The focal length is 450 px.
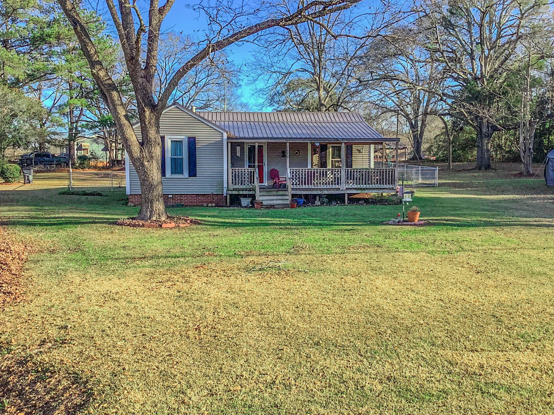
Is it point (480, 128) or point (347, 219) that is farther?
point (480, 128)

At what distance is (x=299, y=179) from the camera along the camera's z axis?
17141 millimetres

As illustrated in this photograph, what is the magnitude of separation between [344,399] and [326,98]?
32.1 m

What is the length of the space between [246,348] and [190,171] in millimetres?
13263

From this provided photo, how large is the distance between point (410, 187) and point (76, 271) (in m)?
19.2

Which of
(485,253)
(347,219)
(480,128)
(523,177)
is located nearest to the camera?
(485,253)

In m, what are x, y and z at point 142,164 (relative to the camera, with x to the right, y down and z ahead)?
(-3.36, -1.08, 11.30)

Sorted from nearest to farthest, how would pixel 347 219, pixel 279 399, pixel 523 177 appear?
pixel 279 399 < pixel 347 219 < pixel 523 177

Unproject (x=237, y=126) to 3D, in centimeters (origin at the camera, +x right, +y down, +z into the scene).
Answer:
(-173, -358, 1964)

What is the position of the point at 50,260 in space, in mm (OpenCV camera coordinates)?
(-3775, 877, 7549)

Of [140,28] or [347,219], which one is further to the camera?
[347,219]

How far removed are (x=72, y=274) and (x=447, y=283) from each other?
5421 millimetres

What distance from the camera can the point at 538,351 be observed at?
3.98 m

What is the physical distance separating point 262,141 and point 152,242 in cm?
886

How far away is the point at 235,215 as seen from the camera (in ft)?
45.2

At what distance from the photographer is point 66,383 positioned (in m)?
3.51

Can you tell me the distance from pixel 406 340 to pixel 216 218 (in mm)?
9382

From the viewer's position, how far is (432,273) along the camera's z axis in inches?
262

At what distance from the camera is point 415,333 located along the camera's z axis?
14.5ft

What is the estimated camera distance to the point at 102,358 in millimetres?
3945

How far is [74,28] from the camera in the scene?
10.7m

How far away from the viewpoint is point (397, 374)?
359 centimetres

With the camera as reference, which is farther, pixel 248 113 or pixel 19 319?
pixel 248 113
